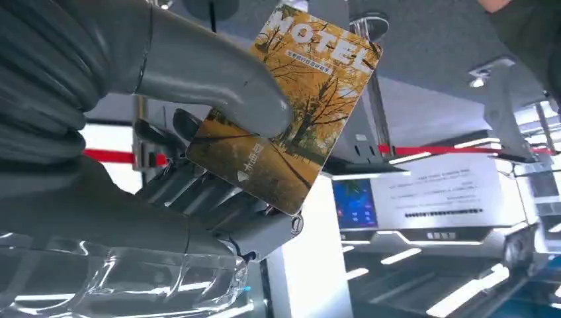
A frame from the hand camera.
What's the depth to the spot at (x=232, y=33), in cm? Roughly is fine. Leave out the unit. 179
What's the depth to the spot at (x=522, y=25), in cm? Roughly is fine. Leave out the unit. 54
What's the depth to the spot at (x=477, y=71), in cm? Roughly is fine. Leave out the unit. 297
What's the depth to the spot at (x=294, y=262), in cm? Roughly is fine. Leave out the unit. 328
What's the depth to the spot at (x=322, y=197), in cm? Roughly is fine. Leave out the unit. 379
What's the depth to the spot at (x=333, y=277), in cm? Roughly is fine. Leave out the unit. 354
